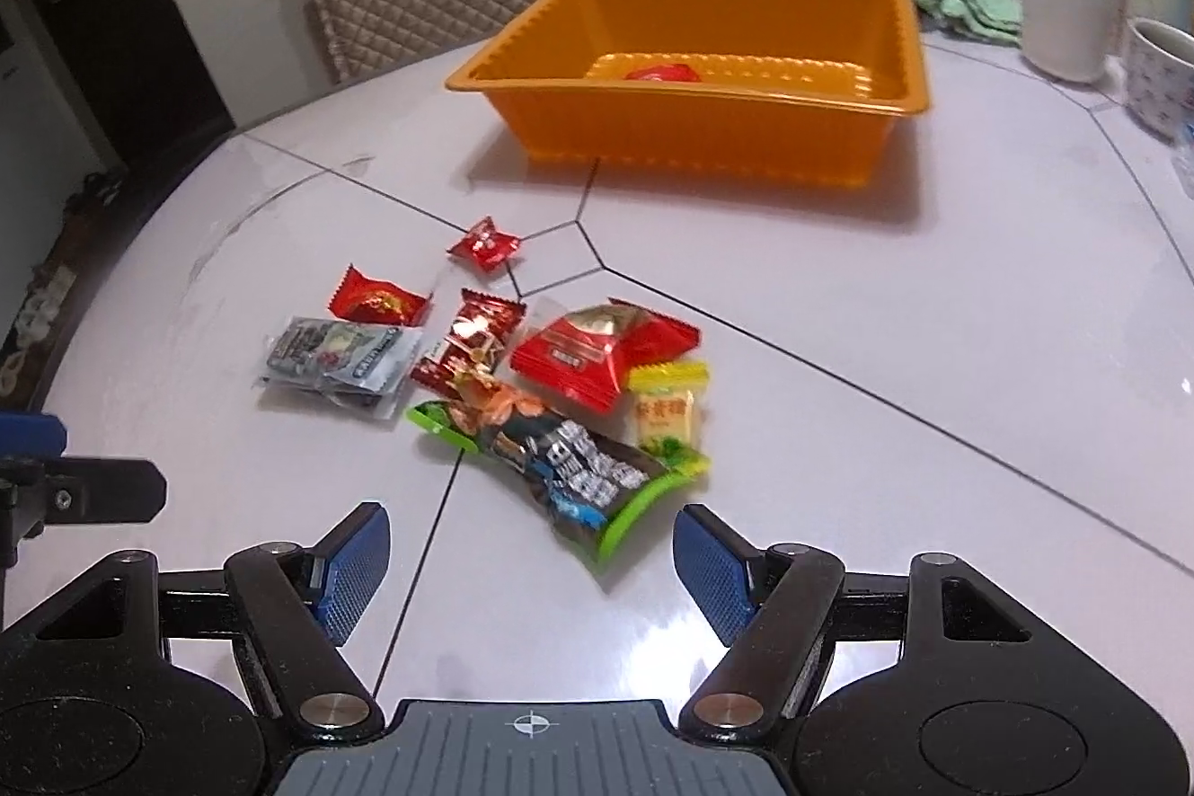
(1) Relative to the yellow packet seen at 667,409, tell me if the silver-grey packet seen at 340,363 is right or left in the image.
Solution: Left
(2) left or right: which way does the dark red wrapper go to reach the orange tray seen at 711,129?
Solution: Right
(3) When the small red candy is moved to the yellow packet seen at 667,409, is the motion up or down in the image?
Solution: Down
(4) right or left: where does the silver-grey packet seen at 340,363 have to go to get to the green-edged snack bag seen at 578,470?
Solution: Right
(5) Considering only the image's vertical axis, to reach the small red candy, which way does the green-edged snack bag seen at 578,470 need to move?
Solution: Up
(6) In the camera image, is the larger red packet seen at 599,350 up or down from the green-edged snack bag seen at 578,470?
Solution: Up
